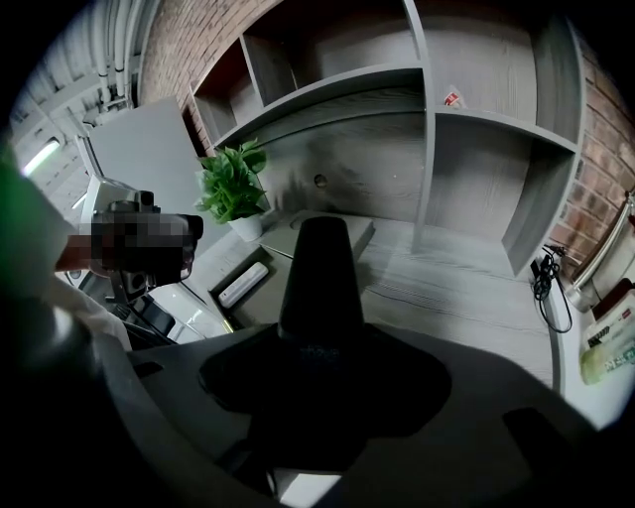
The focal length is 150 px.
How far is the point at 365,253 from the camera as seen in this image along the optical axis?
0.340m

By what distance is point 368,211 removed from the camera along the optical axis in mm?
442

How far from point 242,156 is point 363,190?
331mm

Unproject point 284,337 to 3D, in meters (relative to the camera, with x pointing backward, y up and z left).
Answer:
(-0.078, -0.048, 0.021)

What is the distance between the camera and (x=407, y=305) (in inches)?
9.00

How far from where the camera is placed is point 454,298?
209mm

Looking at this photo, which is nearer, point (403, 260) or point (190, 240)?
point (190, 240)

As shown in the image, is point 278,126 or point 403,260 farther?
point 278,126

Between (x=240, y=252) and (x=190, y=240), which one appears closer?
(x=190, y=240)

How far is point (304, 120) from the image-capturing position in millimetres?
323

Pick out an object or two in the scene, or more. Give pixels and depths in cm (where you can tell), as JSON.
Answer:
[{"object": "potted plant", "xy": [234, 184], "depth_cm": 31.8}, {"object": "open drawer", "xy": [264, 304], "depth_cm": 29.0}, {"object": "desk", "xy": [467, 288]}, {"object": "flat grey board", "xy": [274, 229]}, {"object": "black cable", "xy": [541, 278]}]

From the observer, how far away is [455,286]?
223mm

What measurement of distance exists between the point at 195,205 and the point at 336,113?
0.471 metres

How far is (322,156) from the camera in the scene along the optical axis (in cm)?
39.5

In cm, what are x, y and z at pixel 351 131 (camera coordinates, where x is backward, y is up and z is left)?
(-30.7, 29.9, -7.6)

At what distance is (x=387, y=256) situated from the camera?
0.318 metres

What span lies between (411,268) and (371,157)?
0.928ft

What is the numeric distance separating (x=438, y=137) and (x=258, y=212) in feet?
1.614
